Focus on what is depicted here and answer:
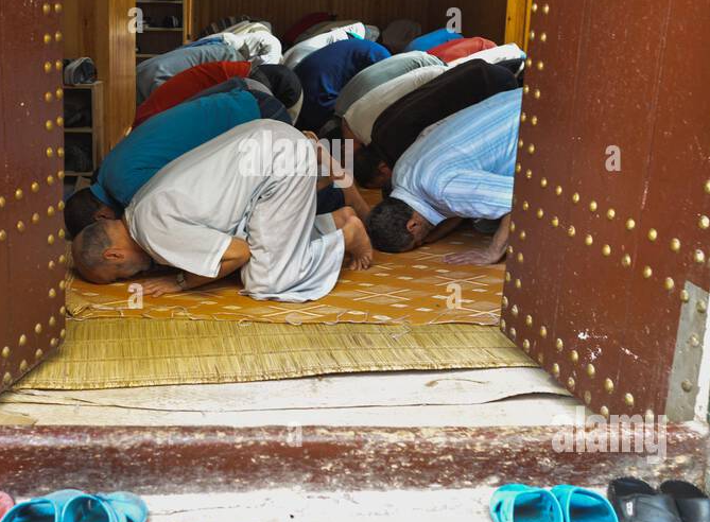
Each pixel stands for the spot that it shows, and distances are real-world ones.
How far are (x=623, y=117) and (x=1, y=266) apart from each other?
1594 mm

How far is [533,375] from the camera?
2823 millimetres

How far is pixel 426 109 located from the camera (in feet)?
15.4

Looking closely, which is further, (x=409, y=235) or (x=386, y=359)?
(x=409, y=235)

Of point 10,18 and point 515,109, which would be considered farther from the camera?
point 515,109

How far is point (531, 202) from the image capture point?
2890 mm

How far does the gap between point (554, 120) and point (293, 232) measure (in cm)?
113

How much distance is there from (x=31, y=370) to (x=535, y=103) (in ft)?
5.47

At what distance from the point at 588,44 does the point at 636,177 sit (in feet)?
1.47

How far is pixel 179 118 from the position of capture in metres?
3.83

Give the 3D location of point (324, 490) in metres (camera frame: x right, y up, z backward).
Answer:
(-0.06, -0.47, -1.98)

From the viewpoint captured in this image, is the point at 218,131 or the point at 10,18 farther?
the point at 218,131

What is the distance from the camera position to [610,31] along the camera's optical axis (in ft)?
7.92

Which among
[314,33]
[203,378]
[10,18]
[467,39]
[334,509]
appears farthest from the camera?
[314,33]

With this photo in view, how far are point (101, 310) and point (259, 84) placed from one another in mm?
2147

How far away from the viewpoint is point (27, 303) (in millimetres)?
2577

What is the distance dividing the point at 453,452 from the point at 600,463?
1.03ft

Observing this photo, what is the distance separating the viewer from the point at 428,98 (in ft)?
15.4

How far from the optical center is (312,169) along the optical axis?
3538 mm

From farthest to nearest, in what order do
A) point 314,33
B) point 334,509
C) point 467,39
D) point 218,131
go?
point 314,33, point 467,39, point 218,131, point 334,509

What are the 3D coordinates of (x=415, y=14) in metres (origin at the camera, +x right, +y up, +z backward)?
(0.82, 3.38, -13.01)

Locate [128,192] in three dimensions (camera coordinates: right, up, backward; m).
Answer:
(-0.88, 0.27, -3.67)

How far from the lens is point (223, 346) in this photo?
2.96 meters
